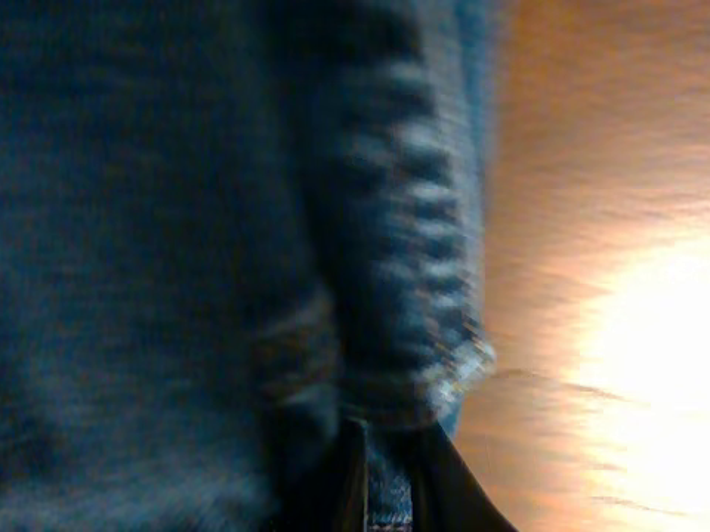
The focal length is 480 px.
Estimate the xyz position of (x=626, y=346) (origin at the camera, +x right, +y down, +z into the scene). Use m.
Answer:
(0.050, 0.015, 0.084)

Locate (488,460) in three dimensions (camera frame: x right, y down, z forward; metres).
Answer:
(0.031, 0.045, 0.109)

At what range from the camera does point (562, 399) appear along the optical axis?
94mm

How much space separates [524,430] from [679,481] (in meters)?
0.039

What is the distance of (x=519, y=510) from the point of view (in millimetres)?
118

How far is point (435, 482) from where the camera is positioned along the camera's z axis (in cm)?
6.5

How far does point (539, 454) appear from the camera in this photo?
10.5cm

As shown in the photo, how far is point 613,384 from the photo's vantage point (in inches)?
3.55

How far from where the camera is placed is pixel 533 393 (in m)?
0.095

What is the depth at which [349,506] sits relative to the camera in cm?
6.5

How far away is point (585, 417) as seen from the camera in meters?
0.096

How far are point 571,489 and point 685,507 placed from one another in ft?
0.090

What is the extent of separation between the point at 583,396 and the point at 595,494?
0.114 feet

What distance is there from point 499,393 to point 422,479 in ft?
0.113

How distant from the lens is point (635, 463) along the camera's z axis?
0.333 ft

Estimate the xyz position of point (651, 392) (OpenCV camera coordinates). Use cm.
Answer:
(5.8, 2.5, 8.9)

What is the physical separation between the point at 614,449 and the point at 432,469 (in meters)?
0.057
